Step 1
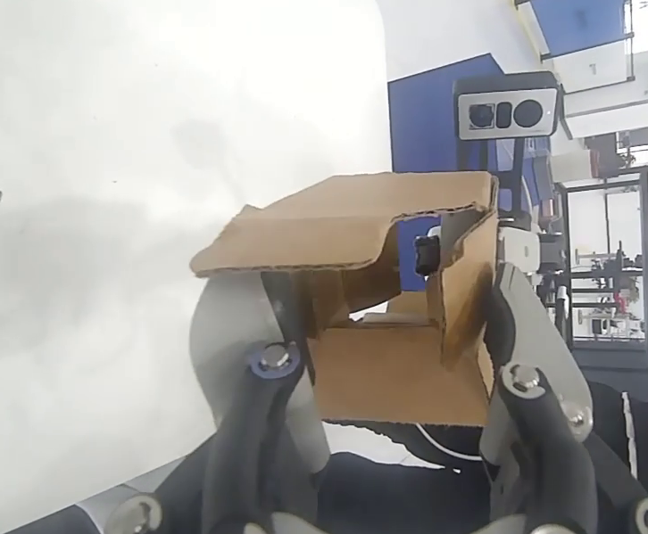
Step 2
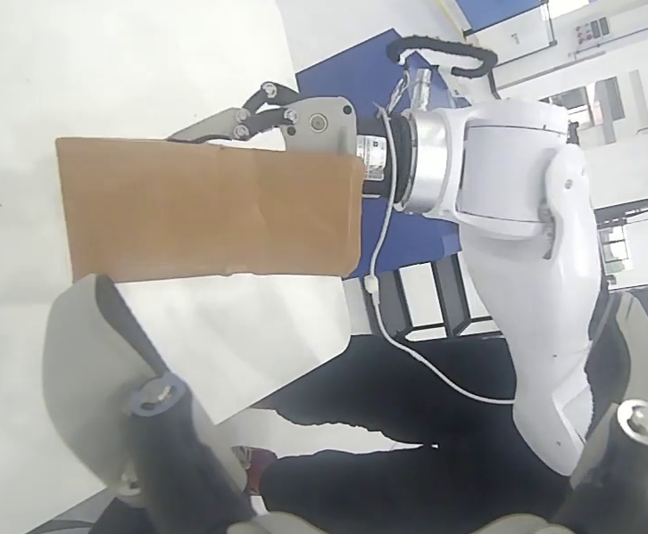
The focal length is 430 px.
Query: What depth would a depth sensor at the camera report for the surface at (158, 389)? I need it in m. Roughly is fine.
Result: 0.09 meters
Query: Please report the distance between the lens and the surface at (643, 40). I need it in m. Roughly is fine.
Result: 4.40 meters
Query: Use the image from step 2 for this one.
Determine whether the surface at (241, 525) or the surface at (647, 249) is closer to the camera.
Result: The surface at (241, 525)
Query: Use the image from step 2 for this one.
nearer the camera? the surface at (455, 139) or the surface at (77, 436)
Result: The surface at (77, 436)
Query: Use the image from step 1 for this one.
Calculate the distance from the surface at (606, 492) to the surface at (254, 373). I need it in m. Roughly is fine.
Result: 0.07 meters
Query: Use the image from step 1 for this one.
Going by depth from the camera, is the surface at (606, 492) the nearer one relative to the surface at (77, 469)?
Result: Yes
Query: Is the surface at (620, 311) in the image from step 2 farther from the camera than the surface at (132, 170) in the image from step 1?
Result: No
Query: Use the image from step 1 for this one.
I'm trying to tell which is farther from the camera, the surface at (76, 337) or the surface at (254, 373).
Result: The surface at (76, 337)
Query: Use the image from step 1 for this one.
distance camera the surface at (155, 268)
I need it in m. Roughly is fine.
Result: 0.38 meters
